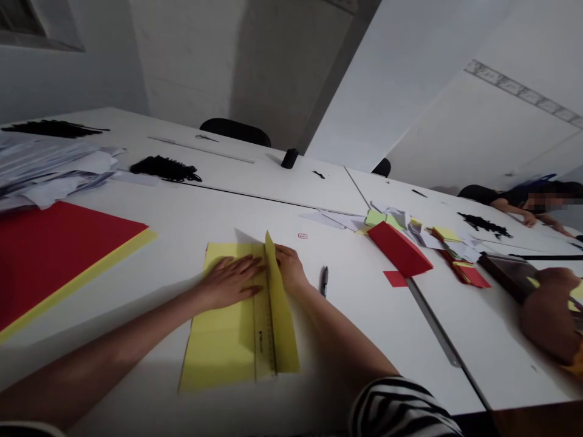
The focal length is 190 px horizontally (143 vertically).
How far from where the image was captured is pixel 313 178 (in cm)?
88.2

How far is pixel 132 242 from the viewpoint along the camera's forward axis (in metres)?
0.376

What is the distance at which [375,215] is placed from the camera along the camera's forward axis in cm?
75.9

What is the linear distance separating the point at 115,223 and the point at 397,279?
696mm

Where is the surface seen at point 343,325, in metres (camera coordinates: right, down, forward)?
(0.083, 0.225, 0.303)

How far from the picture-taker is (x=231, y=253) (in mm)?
427

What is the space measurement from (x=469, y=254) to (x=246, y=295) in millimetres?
801

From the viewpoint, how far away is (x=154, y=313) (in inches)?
10.76

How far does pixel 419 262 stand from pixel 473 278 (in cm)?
24.4

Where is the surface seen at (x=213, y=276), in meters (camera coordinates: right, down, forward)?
(-0.143, 0.141, 0.355)

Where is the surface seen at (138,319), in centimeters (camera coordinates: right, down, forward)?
(-20.7, 18.2, 26.3)

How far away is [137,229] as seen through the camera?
411mm

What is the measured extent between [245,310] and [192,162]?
2.042 ft

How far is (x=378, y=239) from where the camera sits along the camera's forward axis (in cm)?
61.2

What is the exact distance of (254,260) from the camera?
41.8cm

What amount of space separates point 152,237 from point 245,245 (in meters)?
0.189

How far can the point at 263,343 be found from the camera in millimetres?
311

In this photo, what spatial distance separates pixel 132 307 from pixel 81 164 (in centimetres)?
38.0
